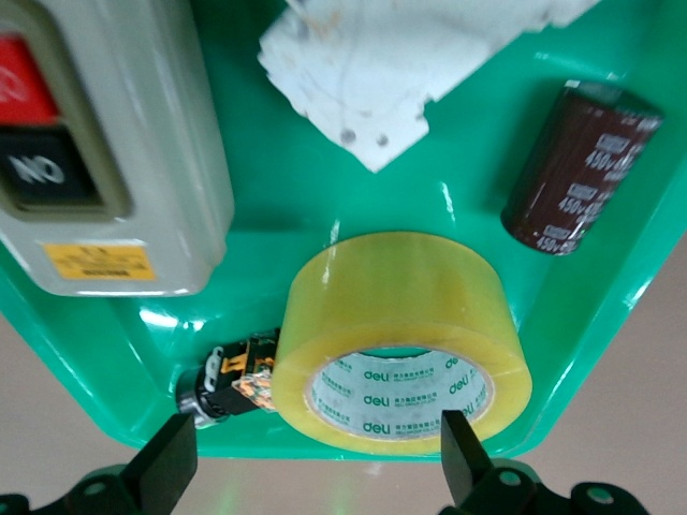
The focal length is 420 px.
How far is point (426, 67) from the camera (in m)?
0.097
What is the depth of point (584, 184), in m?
0.127
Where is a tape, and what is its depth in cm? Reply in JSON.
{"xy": [402, 333], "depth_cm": 14.3}
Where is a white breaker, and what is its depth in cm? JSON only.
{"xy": [365, 64], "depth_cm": 9.7}
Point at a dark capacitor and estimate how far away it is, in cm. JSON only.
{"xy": [581, 171], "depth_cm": 12.5}
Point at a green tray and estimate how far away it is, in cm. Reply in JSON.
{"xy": [107, 398], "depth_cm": 22.6}
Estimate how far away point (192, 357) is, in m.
0.242
